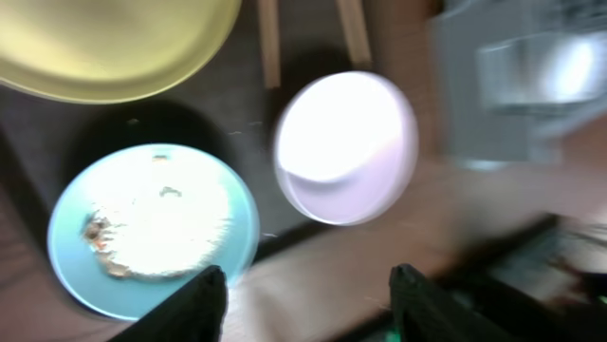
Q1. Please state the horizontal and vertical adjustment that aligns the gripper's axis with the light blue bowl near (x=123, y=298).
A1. The planar move that aligns the end effector with the light blue bowl is 124 mm to the left and 98 mm down.

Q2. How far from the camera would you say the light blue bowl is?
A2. Seen from the camera, the light blue bowl lies at a depth of 210 mm.

